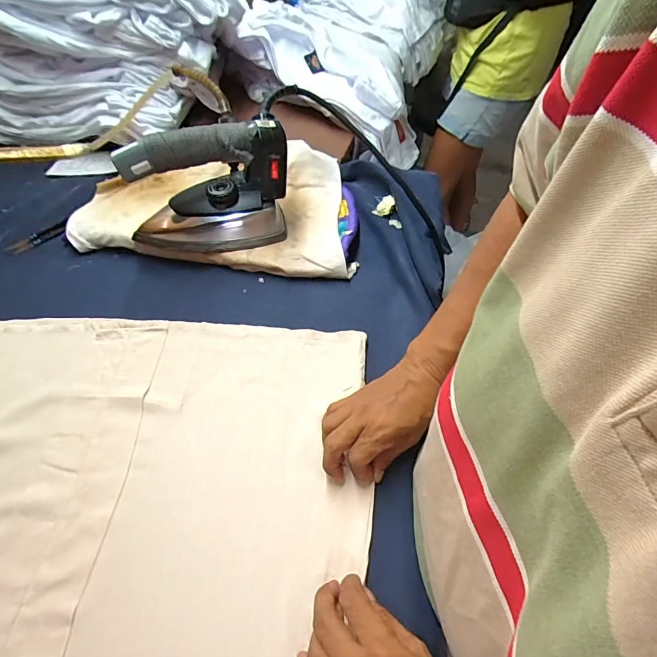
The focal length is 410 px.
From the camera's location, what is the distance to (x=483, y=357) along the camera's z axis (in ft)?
0.790

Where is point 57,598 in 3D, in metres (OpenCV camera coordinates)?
(-0.211, 0.211, 0.318)

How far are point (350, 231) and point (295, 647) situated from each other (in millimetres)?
443

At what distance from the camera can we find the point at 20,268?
544mm

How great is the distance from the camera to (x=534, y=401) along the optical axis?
0.196 m

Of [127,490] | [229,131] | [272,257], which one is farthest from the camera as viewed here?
[272,257]

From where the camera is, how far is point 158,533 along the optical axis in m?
0.344

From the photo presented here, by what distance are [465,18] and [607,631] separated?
4.083 feet

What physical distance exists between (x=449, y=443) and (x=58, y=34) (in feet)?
2.565

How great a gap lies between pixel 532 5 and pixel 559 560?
117.5 centimetres

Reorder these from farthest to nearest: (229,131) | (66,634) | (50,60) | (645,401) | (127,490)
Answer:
(50,60)
(229,131)
(127,490)
(66,634)
(645,401)

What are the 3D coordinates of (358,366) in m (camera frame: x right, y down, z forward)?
(0.032, 0.041, 0.440)

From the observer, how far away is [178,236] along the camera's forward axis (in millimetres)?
521

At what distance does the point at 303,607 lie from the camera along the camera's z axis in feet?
1.030

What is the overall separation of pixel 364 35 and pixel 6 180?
859mm

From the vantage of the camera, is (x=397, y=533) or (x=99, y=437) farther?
(x=99, y=437)

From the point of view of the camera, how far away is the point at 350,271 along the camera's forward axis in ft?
1.769

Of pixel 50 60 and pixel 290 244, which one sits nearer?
pixel 290 244

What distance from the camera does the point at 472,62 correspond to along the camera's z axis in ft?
3.459

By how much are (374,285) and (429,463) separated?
0.892 feet

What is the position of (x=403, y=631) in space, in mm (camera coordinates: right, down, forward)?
(53, 213, 287)

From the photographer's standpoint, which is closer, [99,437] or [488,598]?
[488,598]

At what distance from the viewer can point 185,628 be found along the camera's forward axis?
0.305 m
